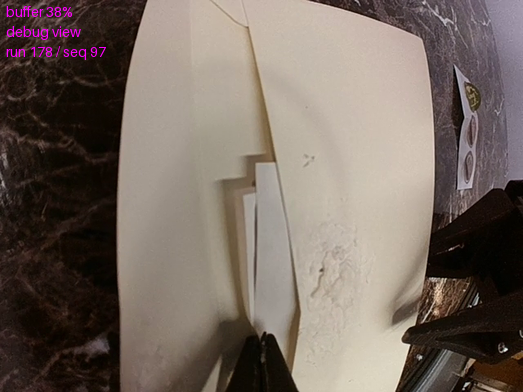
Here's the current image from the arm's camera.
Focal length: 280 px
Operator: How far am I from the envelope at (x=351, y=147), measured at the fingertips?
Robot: 0.083 m
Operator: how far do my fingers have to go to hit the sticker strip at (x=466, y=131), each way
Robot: right 0.191 m / up 0.060 m / forward 0.148 m
